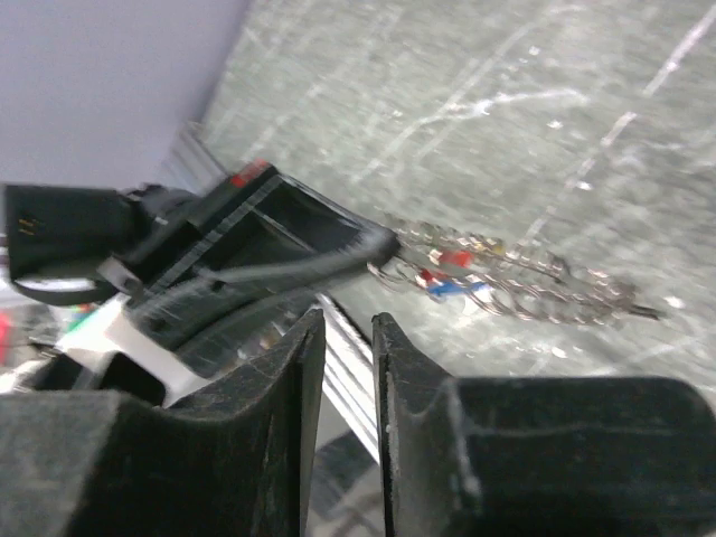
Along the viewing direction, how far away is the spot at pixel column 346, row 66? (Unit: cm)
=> 51.0
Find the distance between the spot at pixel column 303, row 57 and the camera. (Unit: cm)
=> 55.0
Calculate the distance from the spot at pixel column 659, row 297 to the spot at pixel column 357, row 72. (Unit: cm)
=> 37.7
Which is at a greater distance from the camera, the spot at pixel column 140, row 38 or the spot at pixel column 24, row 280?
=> spot at pixel column 140, row 38
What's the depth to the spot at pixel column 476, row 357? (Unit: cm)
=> 42.1
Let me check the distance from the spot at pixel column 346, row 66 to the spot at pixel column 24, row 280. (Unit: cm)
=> 39.6
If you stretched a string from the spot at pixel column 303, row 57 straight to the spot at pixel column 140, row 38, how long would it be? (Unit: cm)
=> 22.9
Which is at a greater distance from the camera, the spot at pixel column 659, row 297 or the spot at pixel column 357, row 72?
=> spot at pixel column 357, row 72
